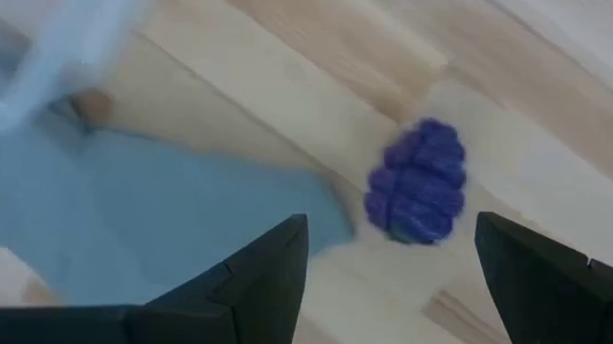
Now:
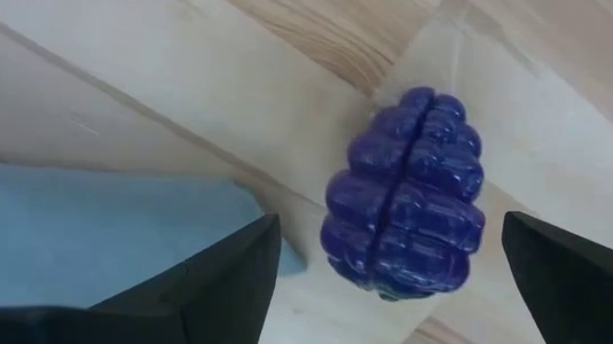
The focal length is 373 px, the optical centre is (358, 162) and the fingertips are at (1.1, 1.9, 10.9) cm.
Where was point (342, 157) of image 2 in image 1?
[379, 158]
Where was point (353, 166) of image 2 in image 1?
[385, 164]
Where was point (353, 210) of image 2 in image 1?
[384, 187]
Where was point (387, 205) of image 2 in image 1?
[403, 185]
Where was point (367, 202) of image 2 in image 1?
[392, 182]
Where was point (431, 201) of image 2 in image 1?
[430, 182]
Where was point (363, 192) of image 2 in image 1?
[390, 180]
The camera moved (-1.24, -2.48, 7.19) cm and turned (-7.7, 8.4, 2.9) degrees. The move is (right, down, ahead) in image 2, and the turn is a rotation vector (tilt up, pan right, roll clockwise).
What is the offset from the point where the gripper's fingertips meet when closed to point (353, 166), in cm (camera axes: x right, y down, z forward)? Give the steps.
Same point in image 1: (385, 164)
Lens distortion: small
Without the rotation = (385, 164) rotated by (7.7, -8.4, -2.9) degrees = (329, 114)
Disparity in y = 114 - 166 = -52 px
Pixels from centre = 114 - 162 = -48 px
Depth = (focal length × move down - pixels from centre × move ahead) / disparity = (373 × (-2.48) - (-48) × 7.19) / (-52) = (-925.04 - (-345.12)) / (-52) = -579.92 / (-52) = 11.2 cm
Right of the camera = (x - centre x) × depth / focal length = (353 - 358) × 11.2 / 373 = -0.2 cm
Down from the camera = (y - centre y) × depth / focal length = (166 - 162) × 11.2 / 373 = 0.1 cm
Offset = (right, down, depth) - fingertips = (-0.2, 0.1, 11.2) - (1.1, 1.9, 10.9) = (-1.3, -1.8, 0.3) cm
Between the fingers? maybe
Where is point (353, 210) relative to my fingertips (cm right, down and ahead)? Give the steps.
Same point in image 1: (384, 187)
Lens distortion: small
Without the rotation = (384, 187) rotated by (7.7, -8.4, -2.9) degrees = (329, 137)
Disparity in y = 137 - 210 = -73 px
Pixels from centre = 137 - 162 = -25 px
Depth = (focal length × move down - pixels from centre × move ahead) / disparity = (373 × (-2.48) - (-25) × 7.19) / (-73) = (-925.04 - (-179.75)) / (-73) = -745.29 / (-73) = 10.2 cm
Right of the camera = (x - centre x) × depth / focal length = (353 - 358) × 10.2 / 373 = -0.1 cm
Down from the camera = (y - centre y) × depth / focal length = (210 - 162) × 10.2 / 373 = 1.3 cm
Offset = (right, down, depth) - fingertips = (-0.1, 1.3, 10.2) - (1.1, 1.9, 10.9) = (-1.2, -0.6, -0.7) cm
Between the fingers? yes
